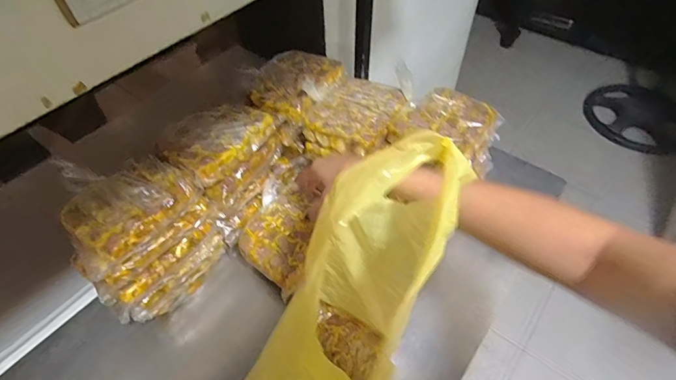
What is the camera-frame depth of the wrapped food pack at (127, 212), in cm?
49.2
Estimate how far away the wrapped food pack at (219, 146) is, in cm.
56.2
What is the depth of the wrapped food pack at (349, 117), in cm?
60.5
